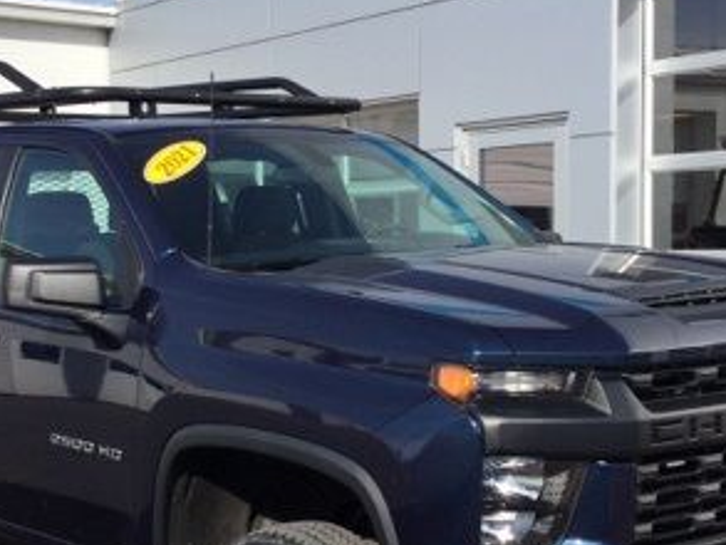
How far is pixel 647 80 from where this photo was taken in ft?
31.9

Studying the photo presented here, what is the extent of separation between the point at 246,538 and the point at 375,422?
67cm

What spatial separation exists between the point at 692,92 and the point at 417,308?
6297mm

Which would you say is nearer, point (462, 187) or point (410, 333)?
point (410, 333)

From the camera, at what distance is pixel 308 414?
3706mm

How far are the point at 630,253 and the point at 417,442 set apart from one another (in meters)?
1.62

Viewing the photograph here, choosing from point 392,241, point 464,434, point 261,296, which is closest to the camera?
point 464,434

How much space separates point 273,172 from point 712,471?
1862 millimetres

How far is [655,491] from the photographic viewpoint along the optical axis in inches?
140

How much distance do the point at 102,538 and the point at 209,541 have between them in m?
0.41

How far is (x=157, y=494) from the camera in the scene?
4209mm

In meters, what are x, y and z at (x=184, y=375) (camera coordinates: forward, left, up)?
(4.12, 0.51, -0.29)

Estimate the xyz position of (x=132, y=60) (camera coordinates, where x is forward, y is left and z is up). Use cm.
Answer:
(1448, 228, 209)

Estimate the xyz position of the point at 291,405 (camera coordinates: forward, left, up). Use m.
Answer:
(3.76, 0.19, -0.34)

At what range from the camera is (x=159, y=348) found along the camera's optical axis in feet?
13.9

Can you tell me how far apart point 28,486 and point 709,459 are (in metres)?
2.31

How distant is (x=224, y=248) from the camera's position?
4.46 metres

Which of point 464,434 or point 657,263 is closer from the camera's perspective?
point 464,434

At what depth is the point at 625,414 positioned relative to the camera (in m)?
3.46

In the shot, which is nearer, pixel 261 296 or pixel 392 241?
pixel 261 296

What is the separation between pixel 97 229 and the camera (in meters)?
4.68

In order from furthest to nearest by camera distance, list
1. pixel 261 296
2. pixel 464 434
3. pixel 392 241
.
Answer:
pixel 392 241 → pixel 261 296 → pixel 464 434

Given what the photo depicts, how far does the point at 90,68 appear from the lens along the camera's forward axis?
585 inches
